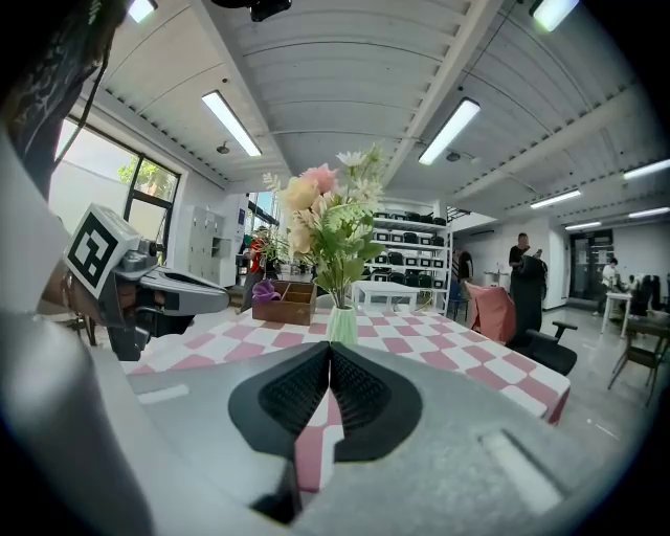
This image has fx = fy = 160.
Input: Is the camera more than 0.36 ft away from the vase seen at [342, 325]? Write 1 for yes and 0 for no.
Output: 1
Input: Estimate the camera's range to the spot at [411, 353]. Use feet. A rough figure will do.
Output: 1 ft from the camera.
Input: Need depth of the spot at [211, 205] from the camera. Use feet. A rough figure will do.
Output: 10 ft or so.
Input: Estimate depth: the spot at [248, 172]. Use feet. A rough figure will do.
Output: The depth is 10 ft.
Input: How far from the camera would you say the spot at [389, 217] is? Use feet. A rough figure will do.
Output: I'd say 9 ft.
